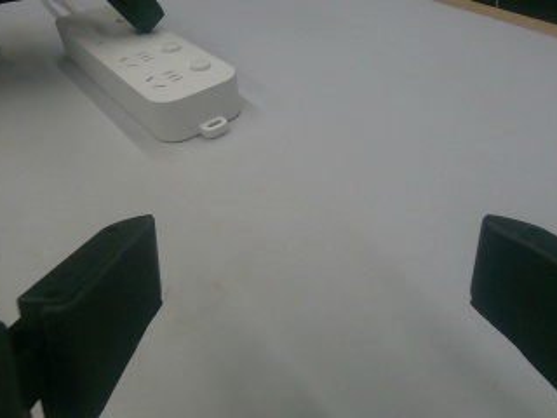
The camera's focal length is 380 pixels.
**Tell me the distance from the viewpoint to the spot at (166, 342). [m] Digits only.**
0.157

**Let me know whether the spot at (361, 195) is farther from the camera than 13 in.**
no

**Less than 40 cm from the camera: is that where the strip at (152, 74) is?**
yes

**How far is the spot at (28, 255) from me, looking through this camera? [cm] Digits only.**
18.9

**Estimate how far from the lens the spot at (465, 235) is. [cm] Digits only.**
19.7

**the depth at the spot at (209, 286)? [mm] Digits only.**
176

